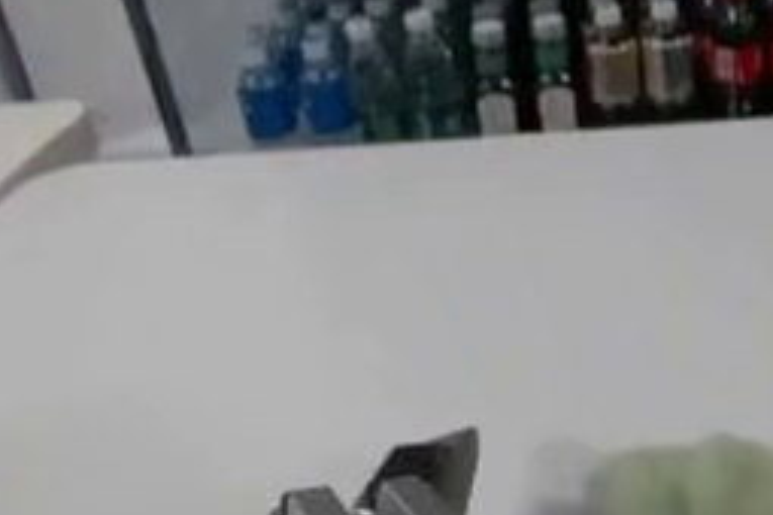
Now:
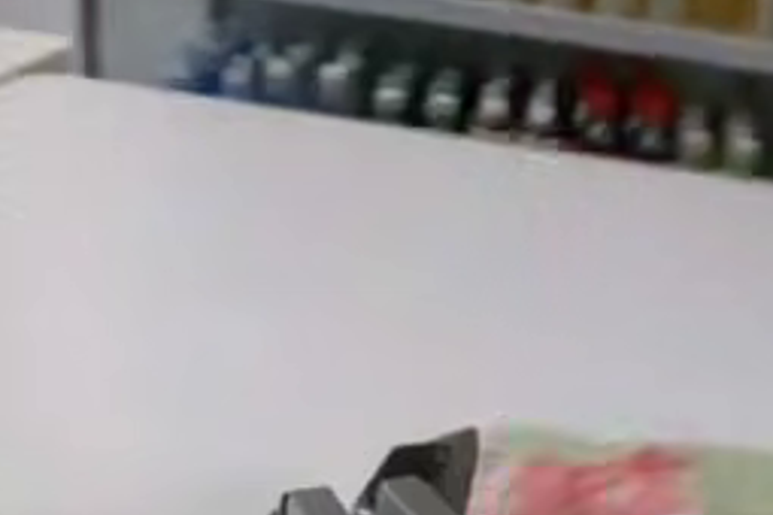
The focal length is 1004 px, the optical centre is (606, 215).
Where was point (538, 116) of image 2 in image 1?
[659, 13]
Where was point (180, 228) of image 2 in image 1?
[266, 442]
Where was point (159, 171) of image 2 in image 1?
[220, 318]
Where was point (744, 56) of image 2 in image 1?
out of view
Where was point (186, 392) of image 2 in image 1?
out of view
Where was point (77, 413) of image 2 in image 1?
out of view
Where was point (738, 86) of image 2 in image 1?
out of view
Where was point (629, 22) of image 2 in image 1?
out of view
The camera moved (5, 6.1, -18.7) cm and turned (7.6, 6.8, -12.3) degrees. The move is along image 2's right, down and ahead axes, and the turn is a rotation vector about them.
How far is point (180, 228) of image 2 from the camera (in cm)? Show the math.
Match in image 1: (266, 442)
Lens distortion: small
Without the rotation = (266, 442) rotated by (-7.6, -6.8, 12.3) degrees = (52, 503)
Disparity in y = 503 − 228 = 275 px
Pixels from centre = 503 − 215 = 288 px
Depth = (focal length × move down − pixels from centre × move ahead) / disparity = (1004 × 6.1 − 288 × (-18.7)) / 275 = (6124.4 − (-5385.6)) / 275 = 11510 / 275 = 41.9 cm
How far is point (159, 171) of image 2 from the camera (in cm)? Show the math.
Match in image 1: (220, 318)
Lens distortion: small
Without the rotation = (220, 318) rotated by (-7.6, -6.8, 12.3) degrees = (39, 359)
Disparity in y = 359 − 171 = 188 px
Pixels from centre = 359 − 215 = 144 px
Depth = (focal length × move down − pixels from centre × move ahead) / disparity = (1004 × 6.1 − 144 × (-18.7)) / 188 = (6124.4 − (-2692.8)) / 188 = 8817.2 / 188 = 46.9 cm
